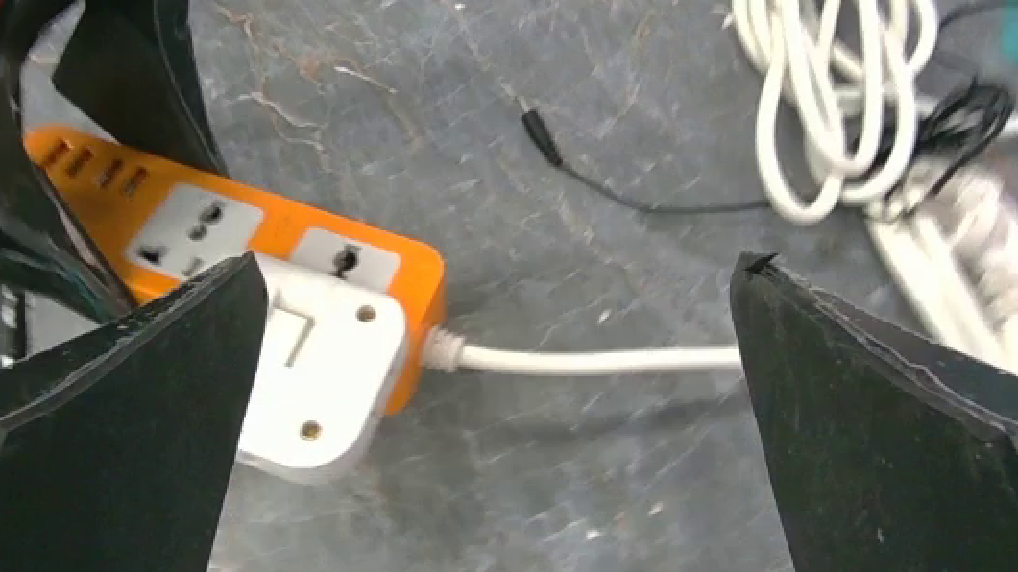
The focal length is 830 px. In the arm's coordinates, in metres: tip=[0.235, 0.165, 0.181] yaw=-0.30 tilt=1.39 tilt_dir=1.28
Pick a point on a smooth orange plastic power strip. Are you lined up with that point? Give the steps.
Smooth orange plastic power strip: at (116, 181)
Where the gripper would land if it went straight down: (522, 454)
Offset right in the picture ≈ -0.135 m
Offset up in the picture ≈ 0.077 m
Picture right, in the arm's axes = (cos(yaw), sin(yaw)) = (cos(-0.30), sin(-0.30)) = (0.955, -0.296)
Picture up, in the arm's axes = (-sin(yaw), cos(yaw)) = (0.296, 0.955)
Move = offset right * picture right + offset up * picture up = -0.135 * (0.955, -0.296) + 0.077 * (0.296, 0.955) = (-0.106, 0.113) m
Target = tip + move = (0.235, 0.165) + (-0.106, 0.113) = (0.129, 0.278) m
Distance to move = sqrt((-0.106)^2 + 0.113^2) = 0.155 m
Lined up (within 0.02 m)? 0.155 >= 0.02, so no
